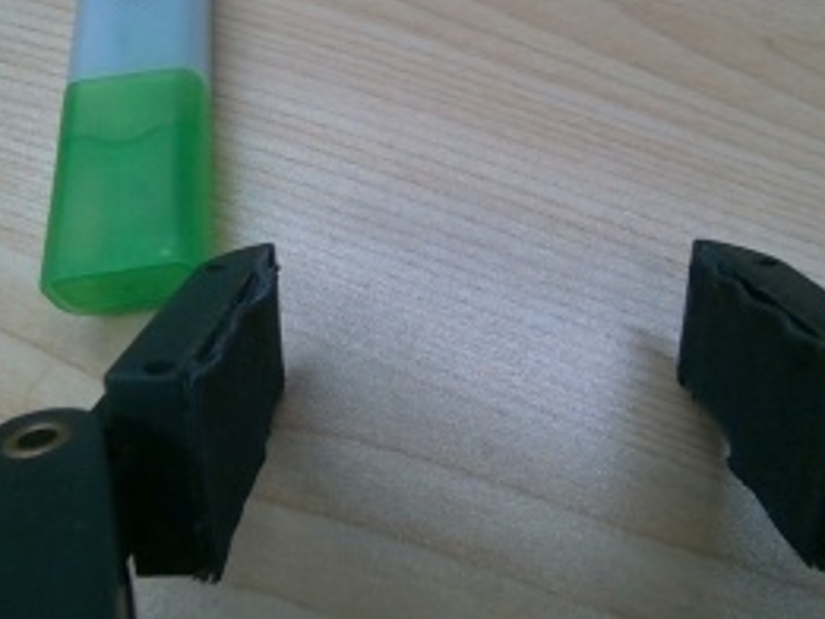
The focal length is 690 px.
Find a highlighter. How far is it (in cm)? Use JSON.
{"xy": [131, 203], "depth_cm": 10.5}
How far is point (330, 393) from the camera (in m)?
0.107
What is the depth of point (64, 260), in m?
0.101
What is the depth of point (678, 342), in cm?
11.1
